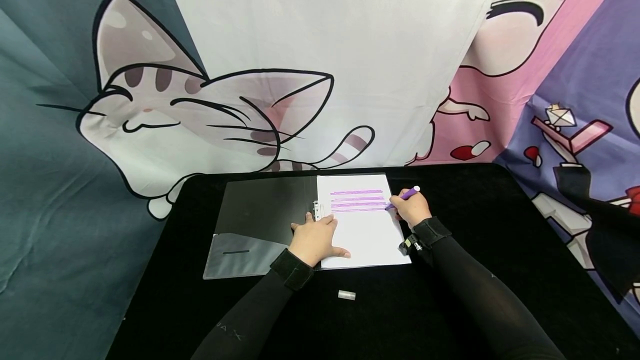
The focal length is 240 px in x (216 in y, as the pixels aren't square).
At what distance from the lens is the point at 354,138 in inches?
25.44

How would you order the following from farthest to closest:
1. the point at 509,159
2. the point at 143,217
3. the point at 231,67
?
the point at 509,159, the point at 143,217, the point at 231,67

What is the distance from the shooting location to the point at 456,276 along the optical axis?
43.8 centimetres

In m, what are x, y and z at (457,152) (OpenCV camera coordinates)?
(0.392, -0.095, 0.722)

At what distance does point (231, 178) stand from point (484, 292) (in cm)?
68.8

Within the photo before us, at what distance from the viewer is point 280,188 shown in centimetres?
70.1

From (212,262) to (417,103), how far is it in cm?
62.7

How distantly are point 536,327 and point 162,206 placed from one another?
809mm

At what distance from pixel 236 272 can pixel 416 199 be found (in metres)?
0.457

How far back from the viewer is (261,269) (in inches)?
21.59

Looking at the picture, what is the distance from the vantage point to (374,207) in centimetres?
65.9

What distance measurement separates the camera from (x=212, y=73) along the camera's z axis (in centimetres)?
46.0

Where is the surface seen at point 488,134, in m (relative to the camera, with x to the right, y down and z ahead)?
(0.461, -0.145, 0.684)

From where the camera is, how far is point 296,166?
742 millimetres

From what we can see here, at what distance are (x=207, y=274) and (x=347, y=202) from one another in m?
0.388

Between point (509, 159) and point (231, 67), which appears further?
point (509, 159)

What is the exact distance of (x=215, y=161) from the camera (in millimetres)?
697

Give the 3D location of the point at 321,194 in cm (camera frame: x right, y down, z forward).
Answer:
(-1.7, 4.3, 68.3)

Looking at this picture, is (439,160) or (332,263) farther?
(439,160)

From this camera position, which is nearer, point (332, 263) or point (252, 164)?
point (332, 263)

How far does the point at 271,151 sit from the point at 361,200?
11.65 inches

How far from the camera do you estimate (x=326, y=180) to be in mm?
716

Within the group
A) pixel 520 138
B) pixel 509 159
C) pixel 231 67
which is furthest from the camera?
pixel 509 159
